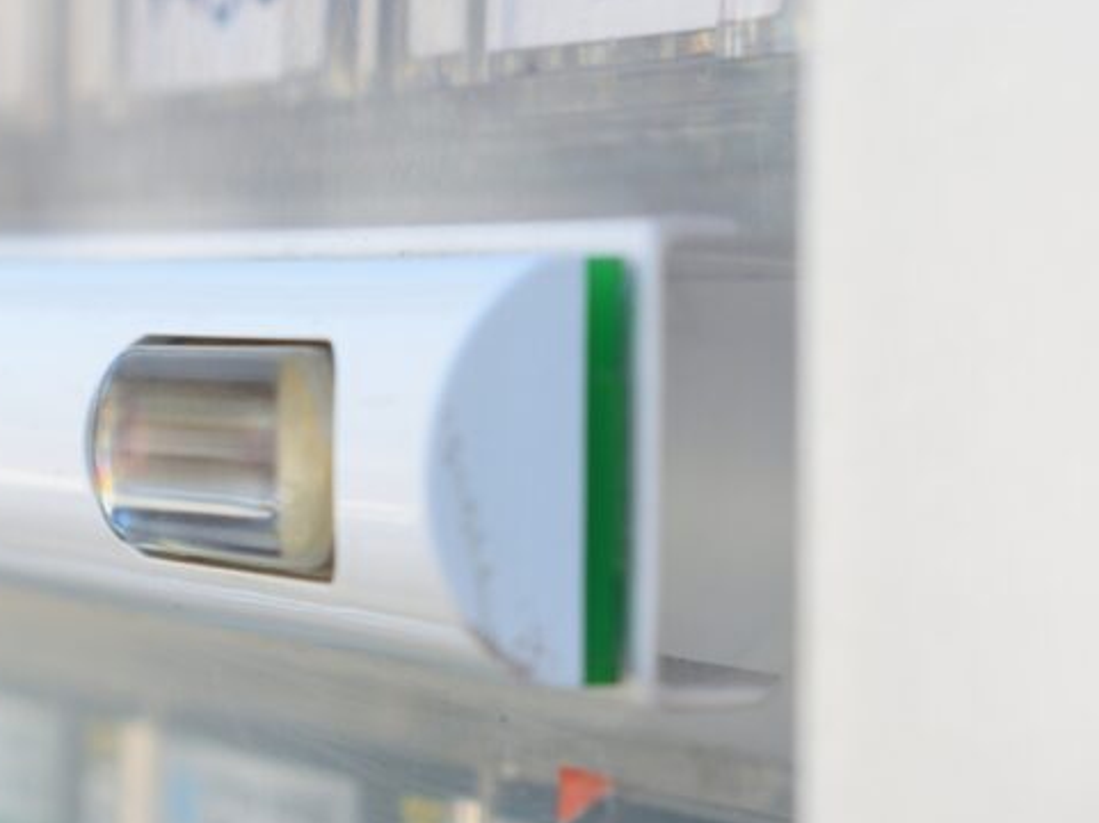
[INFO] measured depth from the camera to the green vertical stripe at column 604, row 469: 0.372 m
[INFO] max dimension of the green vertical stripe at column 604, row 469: 0.046 m
